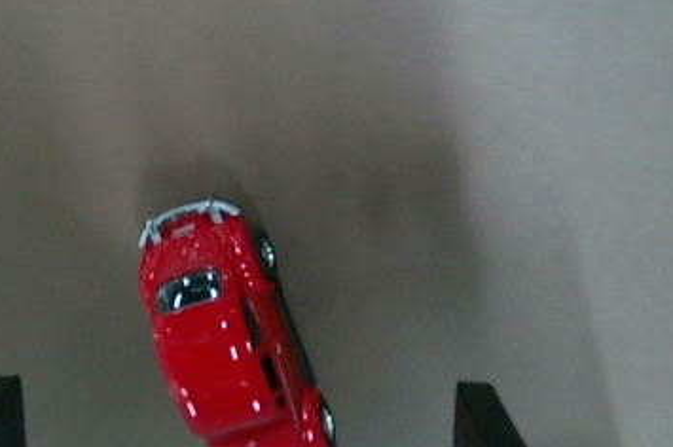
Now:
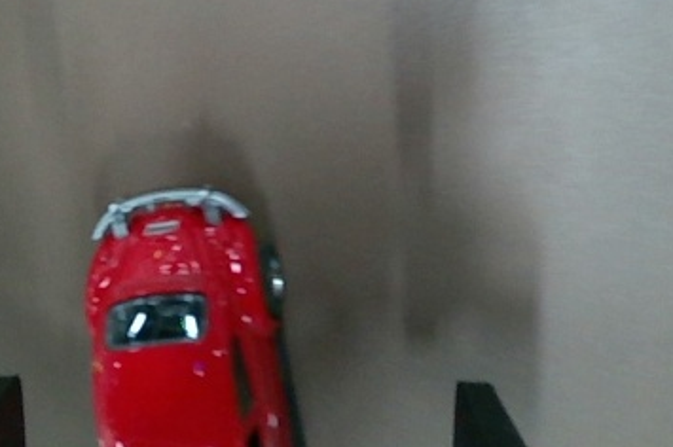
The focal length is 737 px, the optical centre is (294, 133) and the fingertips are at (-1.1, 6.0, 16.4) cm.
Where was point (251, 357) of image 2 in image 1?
[257, 308]
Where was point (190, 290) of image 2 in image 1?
[209, 268]
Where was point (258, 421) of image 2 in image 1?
[268, 349]
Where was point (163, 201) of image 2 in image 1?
[182, 213]
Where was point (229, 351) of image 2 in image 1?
[240, 307]
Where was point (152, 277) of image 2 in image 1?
[182, 266]
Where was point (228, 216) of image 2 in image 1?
[227, 216]
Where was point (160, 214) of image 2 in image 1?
[181, 222]
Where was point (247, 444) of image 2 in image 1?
[262, 365]
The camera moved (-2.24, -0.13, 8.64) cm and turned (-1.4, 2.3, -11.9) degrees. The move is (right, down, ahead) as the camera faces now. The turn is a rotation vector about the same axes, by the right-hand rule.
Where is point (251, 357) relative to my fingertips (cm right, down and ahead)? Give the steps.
In image 1: (257, 308)
Lens distortion: small
With the camera's turn undone = (257, 308) rotated by (1.4, -2.3, 11.9) degrees = (194, 275)
Parallax in y = 275 - 357 = -82 px
Pixels from centre = 275 - 133 = 142 px
Depth = (focal length * move down - pixels from centre * move ahead) / parallax = (737 * (-0.13) - 142 * 8.64) / (-82) = (-95.81 - 1226.88) / (-82) = -1322.69 / (-82) = 16.1 cm
Right of the camera = (x - centre x) * depth / focal length = (251 - 294) * 16.1 / 737 = -0.9 cm
Down from the camera = (y - centre y) * depth / focal length = (357 - 133) * 16.1 / 737 = 4.9 cm
From the fingertips = (right, down, depth) - fingertips = (-0.9, 4.9, 16.1) - (-1.1, 6.0, 16.4) = (0.2, -1.1, -0.3) cm
Would the fingertips close on that exact spot? maybe
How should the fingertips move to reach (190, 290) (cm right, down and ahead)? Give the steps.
In image 1: (209, 268)
Lens distortion: small
With the camera's turn undone = (209, 268) rotated by (1.4, -2.3, 11.9) degrees = (155, 227)
Parallax in y = 227 - 290 = -63 px
Pixels from centre = 227 - 133 = 94 px
Depth = (focal length * move down - pixels from centre * move ahead) / parallax = (737 * (-0.13) - 94 * 8.64) / (-63) = (-95.81 - 812.16) / (-63) = -907.97 / (-63) = 14.4 cm
Right of the camera = (x - centre x) * depth / focal length = (190 - 294) * 14.4 / 737 = -2.0 cm
Down from the camera = (y - centre y) * depth / focal length = (290 - 133) * 14.4 / 737 = 3.1 cm
From the fingertips = (right, down, depth) - fingertips = (-2.0, 3.1, 14.4) - (-1.1, 6.0, 16.4) = (-0.9, -2.9, -2.0) cm
Would the fingertips close on that exact spot? no
